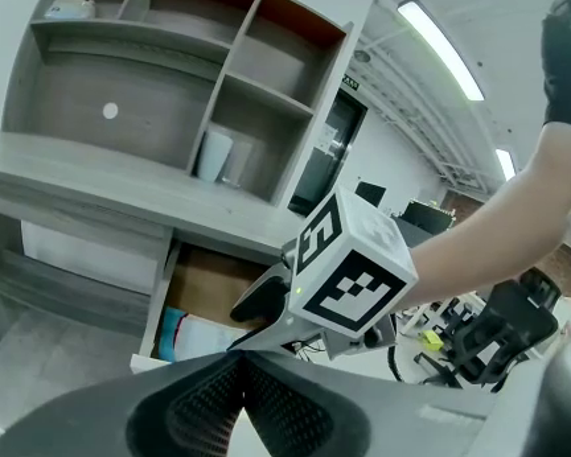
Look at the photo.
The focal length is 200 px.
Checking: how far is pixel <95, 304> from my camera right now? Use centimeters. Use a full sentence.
The camera sees pixel <95, 304> at a depth of 39.6 cm.
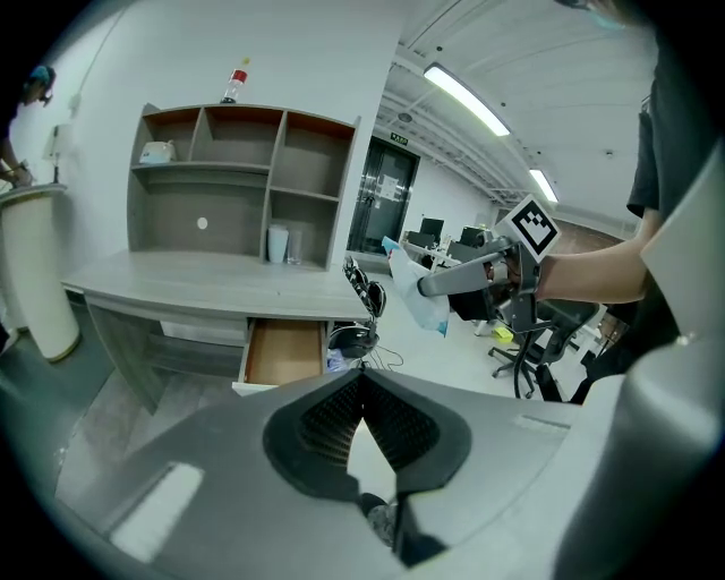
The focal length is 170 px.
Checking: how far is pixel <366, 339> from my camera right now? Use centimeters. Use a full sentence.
The camera sees pixel <366, 339> at a depth of 98.0 cm.
